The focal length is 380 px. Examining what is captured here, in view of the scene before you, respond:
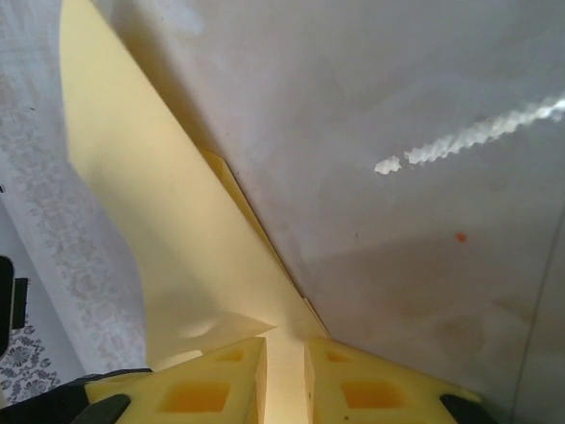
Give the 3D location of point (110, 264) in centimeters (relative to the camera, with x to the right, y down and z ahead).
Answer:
(-9.8, 3.0, 21.5)

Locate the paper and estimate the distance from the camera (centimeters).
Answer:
(160, 227), 13.2 centimeters

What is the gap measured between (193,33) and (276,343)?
0.264 ft

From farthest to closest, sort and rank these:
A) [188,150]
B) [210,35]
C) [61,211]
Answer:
[61,211] > [188,150] > [210,35]

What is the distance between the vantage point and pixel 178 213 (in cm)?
11.8

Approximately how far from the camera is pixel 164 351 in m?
0.163

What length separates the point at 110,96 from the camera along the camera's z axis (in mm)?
120

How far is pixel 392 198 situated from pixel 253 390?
0.042 metres

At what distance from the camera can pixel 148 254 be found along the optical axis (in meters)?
0.151

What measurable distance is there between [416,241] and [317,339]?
3.7 cm

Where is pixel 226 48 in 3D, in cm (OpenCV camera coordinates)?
(-1.2, -3.5, 8.0)

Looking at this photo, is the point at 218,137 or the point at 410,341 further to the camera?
the point at 218,137

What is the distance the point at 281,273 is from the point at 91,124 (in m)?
0.094

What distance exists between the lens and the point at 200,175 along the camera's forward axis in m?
0.103

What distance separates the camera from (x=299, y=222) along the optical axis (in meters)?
0.082

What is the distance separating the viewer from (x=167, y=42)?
0.095 m

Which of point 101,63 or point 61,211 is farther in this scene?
point 61,211

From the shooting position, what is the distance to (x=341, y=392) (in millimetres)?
65
